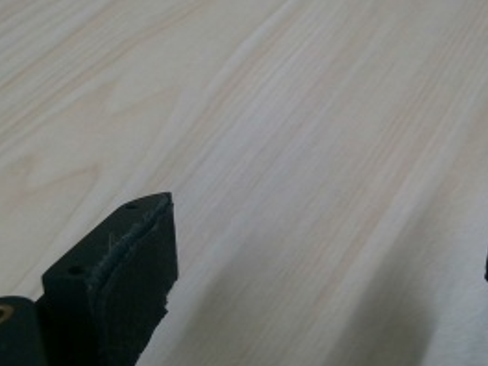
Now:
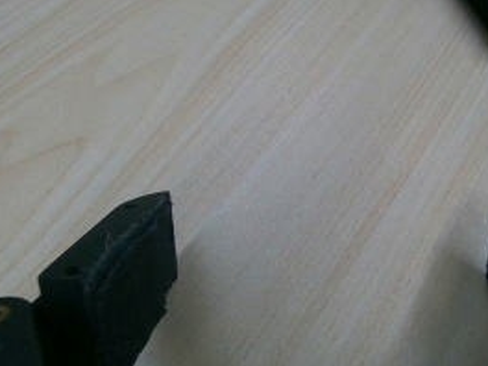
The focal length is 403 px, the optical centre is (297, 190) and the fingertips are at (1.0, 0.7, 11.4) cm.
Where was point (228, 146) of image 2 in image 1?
[230, 176]
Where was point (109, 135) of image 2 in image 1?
[122, 163]
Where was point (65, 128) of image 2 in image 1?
[81, 155]
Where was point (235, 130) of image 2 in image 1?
[236, 160]
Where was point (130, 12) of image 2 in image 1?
[136, 40]
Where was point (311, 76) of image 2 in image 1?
[304, 109]
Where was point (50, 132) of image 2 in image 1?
[67, 159]
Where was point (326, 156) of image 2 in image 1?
[317, 186]
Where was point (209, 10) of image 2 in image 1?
[211, 40]
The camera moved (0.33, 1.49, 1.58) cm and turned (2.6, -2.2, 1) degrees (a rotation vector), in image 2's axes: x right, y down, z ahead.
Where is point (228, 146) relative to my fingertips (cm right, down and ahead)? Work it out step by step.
Match in image 1: (230, 176)
Lens distortion: small
With the camera's turn undone = (230, 176) rotated by (-2.6, 2.2, -1) degrees = (246, 195)
Shift in y = 195 - 146 = 49 px
Pixels from centre = 195 - 190 = 5 px
Depth = (focal length × move down - pixels from centre × move ahead) / shift = (403 × 1.49 - 5 × 1.58) / 49 = (600.47 - 7.9) / 49 = 592.57 / 49 = 12.1 cm
Right of the camera = (x - centre x) × depth / focal length = (228 - 297) × 12.1 / 403 = -2.1 cm
Down from the camera = (y - centre y) × depth / focal length = (146 - 190) × 12.1 / 403 = -1.3 cm
Offset = (right, down, depth) - fingertips = (-2.1, -1.3, 12.1) - (1.0, 0.7, 11.4) = (-3.1, -2.0, 0.7) cm
If I closed now, would that point be between the fingertips? maybe
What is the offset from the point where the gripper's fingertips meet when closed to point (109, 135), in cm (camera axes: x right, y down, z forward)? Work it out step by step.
Match in image 1: (122, 163)
Lens distortion: small
With the camera's turn undone = (122, 163) rotated by (-2.6, 2.2, -1) degrees = (140, 184)
Shift in y = 184 - 135 = 49 px
Pixels from centre = 184 - 190 = -6 px
Depth = (focal length × move down - pixels from centre × move ahead) / shift = (403 × 1.49 - (-6) × 1.58) / 49 = (600.47 - (-9.48)) / 49 = 609.95 / 49 = 12.4 cm
Right of the camera = (x - centre x) × depth / focal length = (109 - 297) × 12.4 / 403 = -5.8 cm
Down from the camera = (y - centre y) × depth / focal length = (135 - 190) × 12.4 / 403 = -1.7 cm
Offset = (right, down, depth) - fingertips = (-5.8, -1.7, 12.4) - (1.0, 0.7, 11.4) = (-6.8, -2.4, 1.0) cm
If I closed now, would that point be between the fingertips? no
